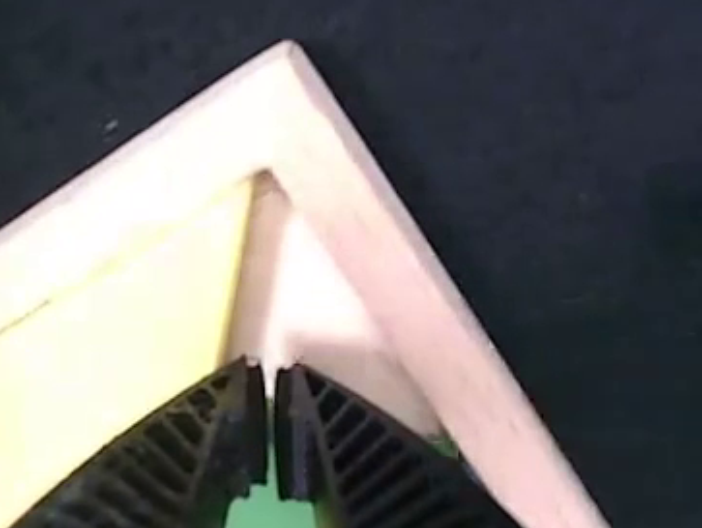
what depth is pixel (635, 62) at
11.0 centimetres from the camera.
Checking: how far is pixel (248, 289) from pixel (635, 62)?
About 5.9 centimetres apart.
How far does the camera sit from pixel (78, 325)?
Around 12.3 centimetres.
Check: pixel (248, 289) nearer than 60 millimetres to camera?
no
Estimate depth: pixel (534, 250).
Maybe 12.1 centimetres.
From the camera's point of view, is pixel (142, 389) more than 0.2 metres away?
no
